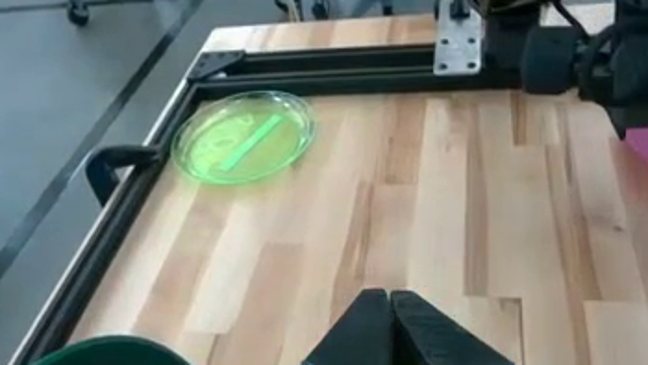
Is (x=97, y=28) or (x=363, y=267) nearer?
(x=363, y=267)

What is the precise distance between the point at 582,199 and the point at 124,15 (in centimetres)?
294.3

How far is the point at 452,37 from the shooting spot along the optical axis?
2.361ft

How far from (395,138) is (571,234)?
20.7 centimetres

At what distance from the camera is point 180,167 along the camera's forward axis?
25.30 inches

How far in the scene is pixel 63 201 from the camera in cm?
204.4

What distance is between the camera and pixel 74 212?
1.991 metres

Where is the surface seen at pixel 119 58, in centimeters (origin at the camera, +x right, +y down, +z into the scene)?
(-92.1, -55.6, 274.0)

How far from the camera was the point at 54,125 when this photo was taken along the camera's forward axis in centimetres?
241.3

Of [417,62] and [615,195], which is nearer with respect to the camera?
[615,195]

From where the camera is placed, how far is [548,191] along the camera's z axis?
53.2cm

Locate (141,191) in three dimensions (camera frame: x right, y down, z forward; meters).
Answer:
(-0.186, 0.010, 0.617)

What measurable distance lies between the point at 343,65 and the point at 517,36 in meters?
0.210

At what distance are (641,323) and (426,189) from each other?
21.4 cm

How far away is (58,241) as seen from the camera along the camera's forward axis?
74.47 inches

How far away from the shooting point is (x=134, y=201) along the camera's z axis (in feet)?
1.982

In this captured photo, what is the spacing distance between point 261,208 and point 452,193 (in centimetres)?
18.0

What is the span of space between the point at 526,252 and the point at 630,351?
0.110 meters

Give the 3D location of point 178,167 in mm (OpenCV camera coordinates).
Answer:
(-155, -15, 645)

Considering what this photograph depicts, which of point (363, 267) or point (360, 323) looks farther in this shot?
point (363, 267)

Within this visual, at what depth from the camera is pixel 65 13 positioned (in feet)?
10.471

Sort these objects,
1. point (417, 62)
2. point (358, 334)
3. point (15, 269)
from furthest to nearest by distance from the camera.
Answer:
point (15, 269), point (417, 62), point (358, 334)

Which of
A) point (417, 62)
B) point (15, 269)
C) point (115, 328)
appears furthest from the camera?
point (15, 269)
